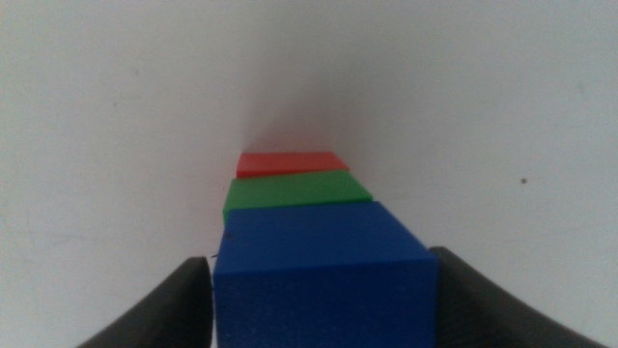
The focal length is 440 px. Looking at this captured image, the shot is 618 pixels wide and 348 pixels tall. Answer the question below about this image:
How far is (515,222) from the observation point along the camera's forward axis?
0.26 meters

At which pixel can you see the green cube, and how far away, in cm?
(289,191), 18.2 cm

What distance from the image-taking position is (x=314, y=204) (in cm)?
17.0

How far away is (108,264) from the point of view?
23.5 cm

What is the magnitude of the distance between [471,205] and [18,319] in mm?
257

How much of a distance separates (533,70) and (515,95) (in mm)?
16

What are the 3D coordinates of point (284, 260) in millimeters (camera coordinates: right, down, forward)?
(-8, 22, 115)

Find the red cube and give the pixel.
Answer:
[289,161]

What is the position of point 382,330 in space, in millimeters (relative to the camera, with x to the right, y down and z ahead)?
(18, 41, 117)

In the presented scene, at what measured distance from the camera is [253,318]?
4.29 inches

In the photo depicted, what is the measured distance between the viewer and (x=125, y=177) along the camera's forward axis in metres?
0.23

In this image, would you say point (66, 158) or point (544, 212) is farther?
point (544, 212)

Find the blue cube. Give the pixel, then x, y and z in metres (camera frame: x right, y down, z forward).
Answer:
(323, 284), at (0.003, 0.028, 0.112)

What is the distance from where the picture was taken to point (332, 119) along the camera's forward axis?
0.23 m

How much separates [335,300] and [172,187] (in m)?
0.14

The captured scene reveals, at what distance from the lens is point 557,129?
247mm

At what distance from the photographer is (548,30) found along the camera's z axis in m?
0.24

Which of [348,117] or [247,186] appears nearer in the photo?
[247,186]

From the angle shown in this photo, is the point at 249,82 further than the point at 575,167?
No

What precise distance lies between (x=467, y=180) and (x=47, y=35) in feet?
0.75
